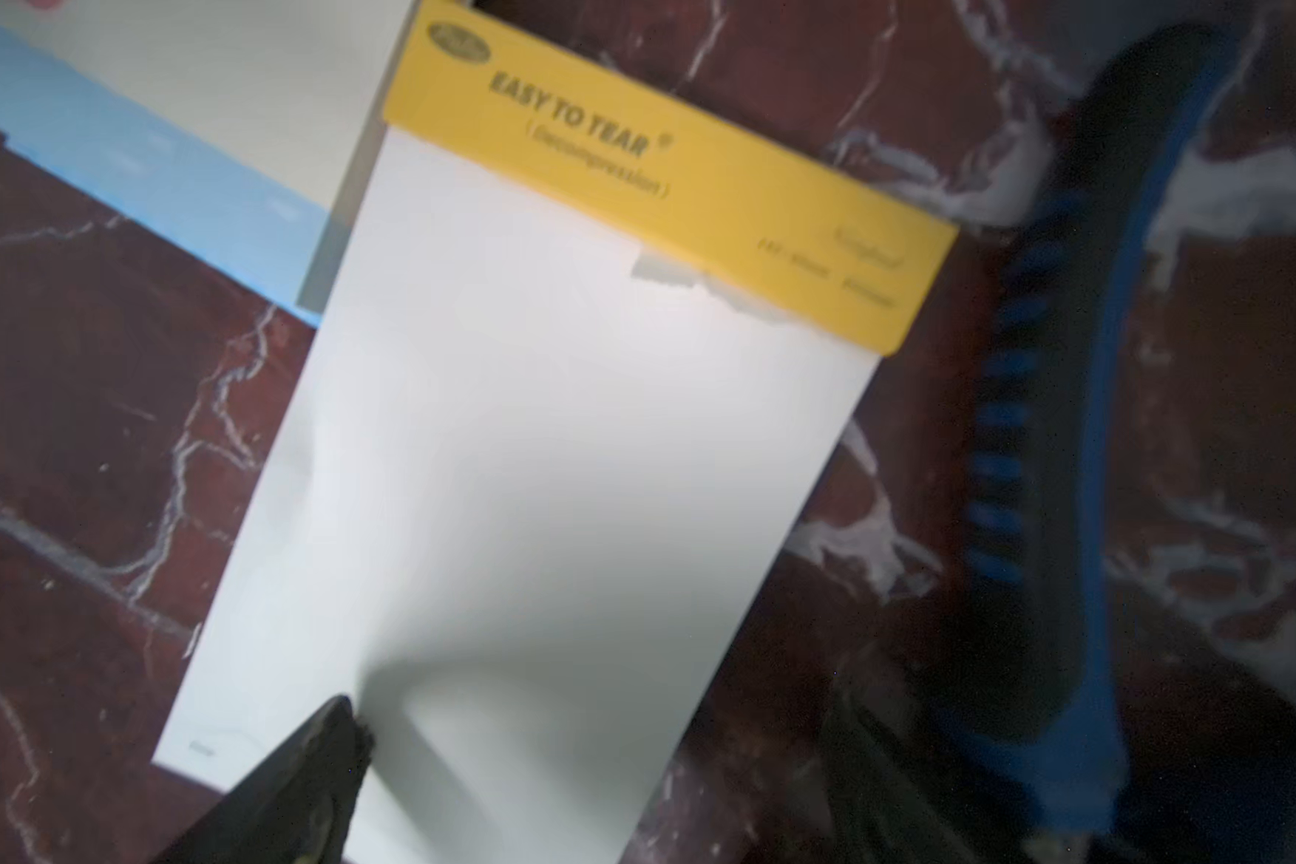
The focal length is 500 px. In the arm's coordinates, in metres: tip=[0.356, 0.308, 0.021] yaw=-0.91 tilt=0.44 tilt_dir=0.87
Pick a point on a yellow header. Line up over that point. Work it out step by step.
Yellow header: at (791, 232)
Going straight down, the gripper lands at: (588, 719)
Offset right in the image ≈ 0.032 m
Offset up in the image ≈ 0.080 m
Image right, in the arm's axes = (cos(yaw), sin(yaw)) = (cos(-0.91), sin(-0.91)) = (0.614, -0.790)
Image up, in the arm's axes = (-sin(yaw), cos(yaw)) = (0.790, 0.614)
Move = offset right · image right + offset up · image up = 0.032 · (0.614, -0.790) + 0.080 · (0.790, 0.614) = (0.083, 0.024) m
Goal = tip + move = (0.356, 0.308) + (0.083, 0.024) = (0.439, 0.332) m
Length of the move = √(0.083² + 0.024²) = 0.086 m
Lined up already (within 0.02 m)? 0.086 ≥ 0.02, so no
